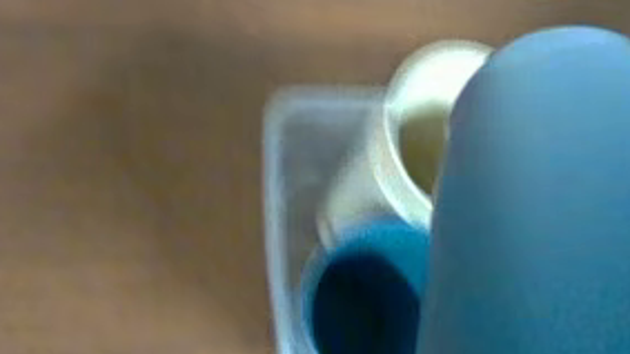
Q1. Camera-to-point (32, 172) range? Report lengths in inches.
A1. 20.0in.

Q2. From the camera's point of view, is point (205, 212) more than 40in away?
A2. No.

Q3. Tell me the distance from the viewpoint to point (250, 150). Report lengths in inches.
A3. 21.4in.

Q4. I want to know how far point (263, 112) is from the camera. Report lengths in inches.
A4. 21.8in.

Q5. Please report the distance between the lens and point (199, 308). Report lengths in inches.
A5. 19.8in.

